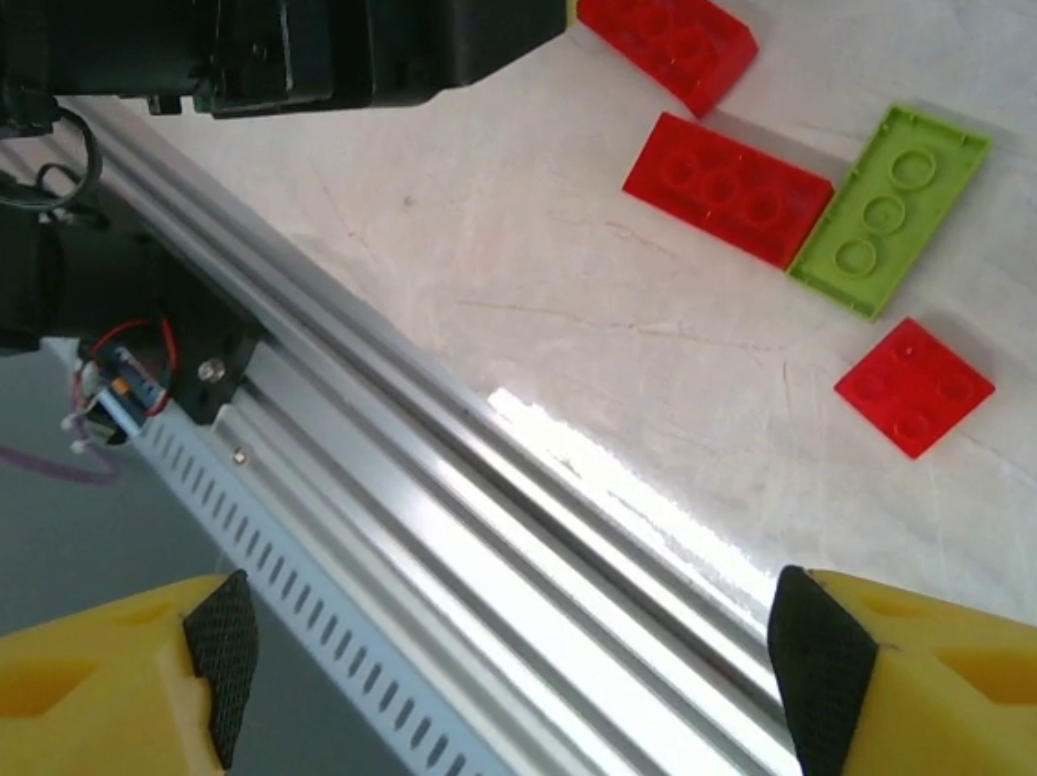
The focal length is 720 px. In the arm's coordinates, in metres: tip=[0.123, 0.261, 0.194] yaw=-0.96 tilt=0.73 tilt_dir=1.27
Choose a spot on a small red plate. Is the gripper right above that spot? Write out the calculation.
Small red plate: pixel (914, 384)
Where the gripper would land: (765, 480)
Offset right in the image ≈ 0.048 m
Offset up in the image ≈ 0.031 m
Image right, in the arm's axes = (cos(yaw), sin(yaw)) = (cos(-0.96), sin(-0.96)) = (0.574, -0.819)
Image up, in the arm's axes = (-sin(yaw), cos(yaw)) = (0.819, 0.574)
Move = offset right × image right + offset up × image up = 0.048 × (0.574, -0.819) + 0.031 × (0.819, 0.574) = (0.053, -0.022) m
New position = tip + move = (0.123, 0.261) + (0.053, -0.022) = (0.176, 0.239) m
Distance to move = √(0.053² + (-0.022)²) = 0.057 m
Lined up (within 0.02 m)? 0.057 ≥ 0.02, so no
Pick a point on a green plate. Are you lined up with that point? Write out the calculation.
Green plate: pixel (889, 211)
Where the gripper would land: (765, 480)
Offset right in the image ≈ 0.044 m
Offset up in the image ≈ 0.087 m
Image right, in the arm's axes = (cos(yaw), sin(yaw)) = (cos(-0.96), sin(-0.96)) = (0.574, -0.819)
Image up, in the arm's axes = (-sin(yaw), cos(yaw)) = (0.819, 0.574)
Move = offset right × image right + offset up × image up = 0.044 × (0.574, -0.819) + 0.087 × (0.819, 0.574) = (0.097, 0.014) m
New position = tip + move = (0.123, 0.261) + (0.097, 0.014) = (0.220, 0.275) m
Distance to move = √(0.097² + 0.014²) = 0.098 m
Lined up (within 0.02 m)? 0.098 ≥ 0.02, so no
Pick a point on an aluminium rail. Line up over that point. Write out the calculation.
Aluminium rail: pixel (472, 501)
Where the gripper would land: (765, 480)
Offset right in the image ≈ -0.123 m
Offset up in the image ≈ -0.014 m
Image right, in the arm's axes = (cos(yaw), sin(yaw)) = (cos(-0.96), sin(-0.96)) = (0.574, -0.819)
Image up, in the arm's axes = (-sin(yaw), cos(yaw)) = (0.819, 0.574)
Move = offset right × image right + offset up × image up = -0.123 × (0.574, -0.819) + (-0.014) × (0.819, 0.574) = (-0.082, 0.093) m
New position = tip + move = (0.123, 0.261) + (-0.082, 0.093) = (0.041, 0.354) m
Distance to move = √((-0.082)² + 0.093²) = 0.124 m
Lined up already (within 0.02 m)? 0.124 ≥ 0.02, so no
